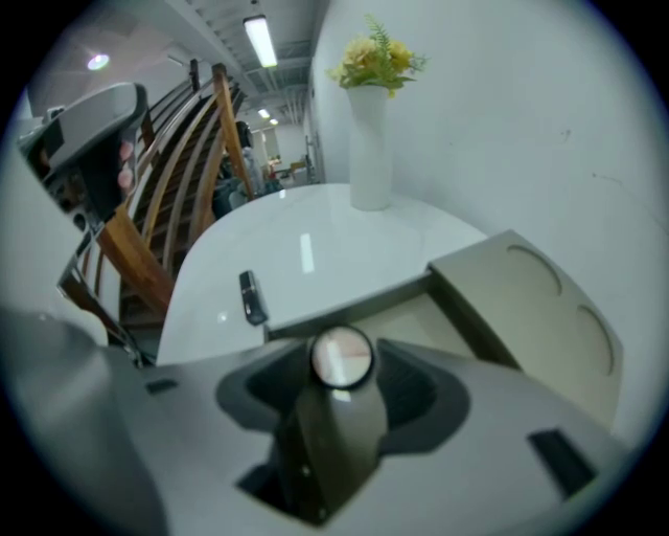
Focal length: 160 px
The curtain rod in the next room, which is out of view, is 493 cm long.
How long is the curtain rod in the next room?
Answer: The curtain rod in the next room is 493 cm long.
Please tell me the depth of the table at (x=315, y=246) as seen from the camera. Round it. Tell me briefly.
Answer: It's 0.25 m away.
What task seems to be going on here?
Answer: Possibly picking up the small dark object
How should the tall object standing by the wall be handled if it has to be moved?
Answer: Grip the vase gently around its body and keep it upright so that it doesn't tip over.
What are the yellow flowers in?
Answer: A white vase
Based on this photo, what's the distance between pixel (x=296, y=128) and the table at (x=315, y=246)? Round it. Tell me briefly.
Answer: roughly 5.36 m
